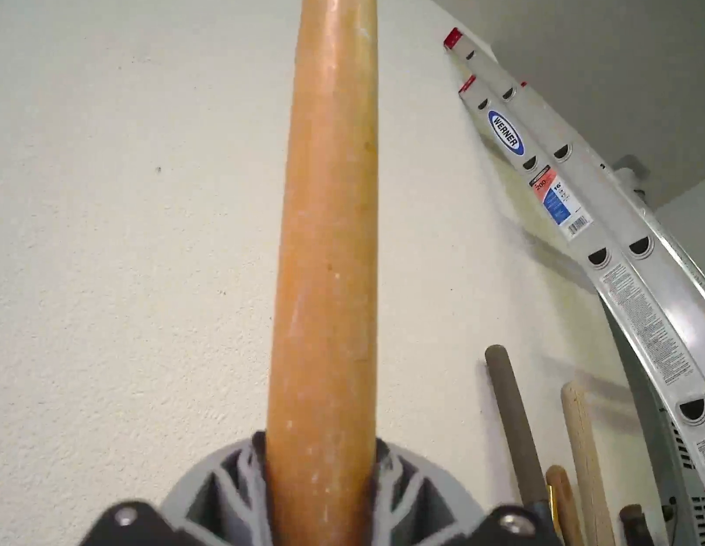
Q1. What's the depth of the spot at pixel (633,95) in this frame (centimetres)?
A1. 198.2

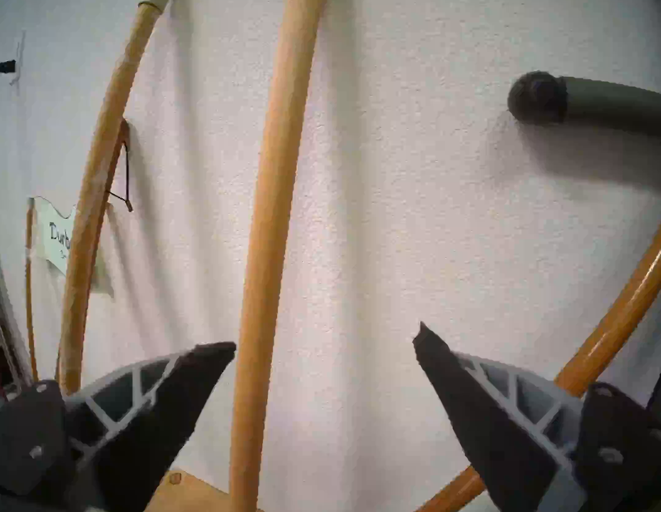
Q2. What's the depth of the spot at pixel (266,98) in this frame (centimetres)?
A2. 29.3

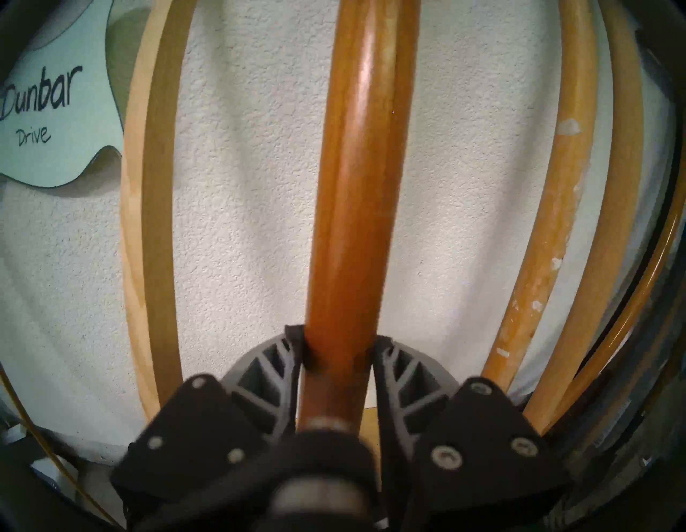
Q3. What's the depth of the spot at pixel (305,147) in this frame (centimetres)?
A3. 20.4

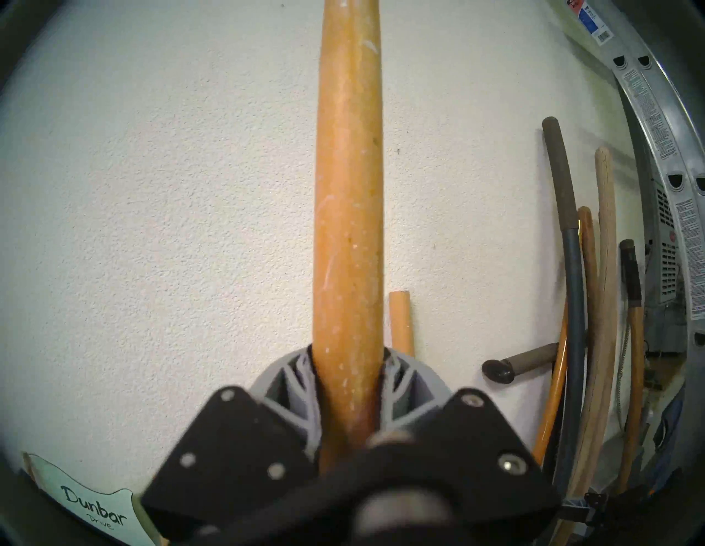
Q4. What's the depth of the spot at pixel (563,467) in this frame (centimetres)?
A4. 38.8

